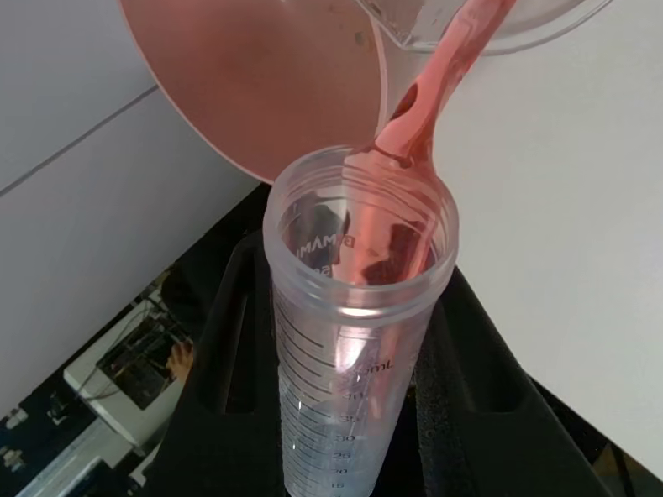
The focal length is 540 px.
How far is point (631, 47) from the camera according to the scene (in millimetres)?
215

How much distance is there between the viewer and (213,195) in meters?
0.711

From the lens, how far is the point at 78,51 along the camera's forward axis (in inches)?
13.34

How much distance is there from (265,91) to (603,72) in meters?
0.158

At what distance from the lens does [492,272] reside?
0.348 metres

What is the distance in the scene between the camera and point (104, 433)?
218.8 cm

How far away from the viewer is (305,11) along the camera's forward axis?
276 mm

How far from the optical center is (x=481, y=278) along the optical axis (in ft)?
1.176

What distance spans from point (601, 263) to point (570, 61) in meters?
0.111

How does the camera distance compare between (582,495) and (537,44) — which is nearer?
(582,495)

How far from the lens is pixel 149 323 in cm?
232.2

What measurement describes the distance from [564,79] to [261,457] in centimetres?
22.4

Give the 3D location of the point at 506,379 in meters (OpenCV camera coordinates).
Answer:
(0.027, 0.020, 0.085)

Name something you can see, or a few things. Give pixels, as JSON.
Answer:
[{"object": "tilted red tube", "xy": [351, 336]}]

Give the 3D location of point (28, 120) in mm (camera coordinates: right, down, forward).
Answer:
(-195, -83, 338)

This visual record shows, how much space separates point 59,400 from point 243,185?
181.6cm

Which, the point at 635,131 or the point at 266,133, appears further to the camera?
the point at 266,133
